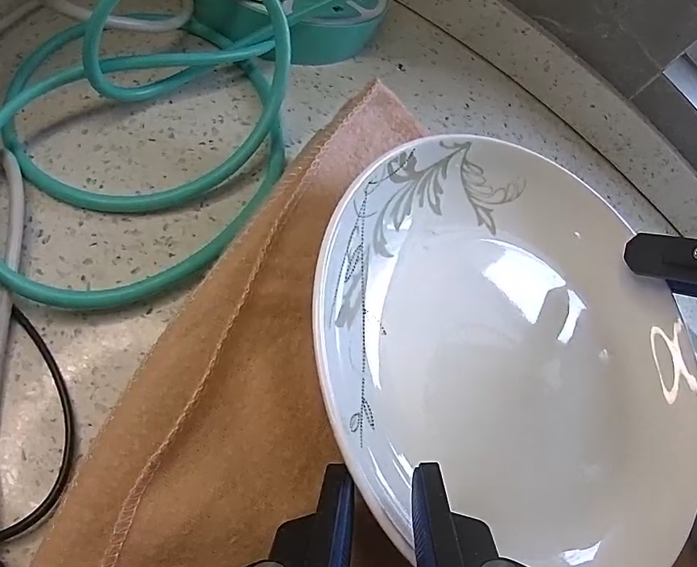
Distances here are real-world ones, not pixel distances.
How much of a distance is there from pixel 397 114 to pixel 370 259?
3.12 inches

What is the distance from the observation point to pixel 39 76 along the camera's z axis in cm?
19.8

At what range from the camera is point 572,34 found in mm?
299

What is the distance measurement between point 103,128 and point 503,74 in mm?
277

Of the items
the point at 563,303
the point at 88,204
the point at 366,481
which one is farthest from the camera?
the point at 563,303

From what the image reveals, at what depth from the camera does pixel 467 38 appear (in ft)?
1.082

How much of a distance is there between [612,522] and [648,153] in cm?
28.5

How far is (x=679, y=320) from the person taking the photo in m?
0.185

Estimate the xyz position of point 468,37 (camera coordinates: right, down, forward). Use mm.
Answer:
(85, -185, 329)

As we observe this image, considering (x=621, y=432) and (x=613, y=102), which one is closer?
(x=621, y=432)

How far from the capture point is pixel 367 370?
0.148 metres

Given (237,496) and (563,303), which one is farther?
(563,303)

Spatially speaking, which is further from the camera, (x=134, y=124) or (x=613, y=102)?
(x=613, y=102)

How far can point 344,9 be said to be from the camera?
0.251 metres

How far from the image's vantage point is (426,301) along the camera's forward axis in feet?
0.564

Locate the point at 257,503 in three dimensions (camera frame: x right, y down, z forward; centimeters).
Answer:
(-2.5, 5.7, 12.0)

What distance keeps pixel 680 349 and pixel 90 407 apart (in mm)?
238

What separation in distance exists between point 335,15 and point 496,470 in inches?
9.35

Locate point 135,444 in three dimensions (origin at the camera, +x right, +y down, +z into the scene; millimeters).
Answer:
(-54, 39, 112)

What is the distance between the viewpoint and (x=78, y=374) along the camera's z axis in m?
0.153

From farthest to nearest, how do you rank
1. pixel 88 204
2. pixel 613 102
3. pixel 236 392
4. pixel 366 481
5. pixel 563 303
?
pixel 613 102 > pixel 563 303 > pixel 88 204 > pixel 236 392 > pixel 366 481

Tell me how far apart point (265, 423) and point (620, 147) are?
13.32 inches

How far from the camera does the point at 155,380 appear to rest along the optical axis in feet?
0.396
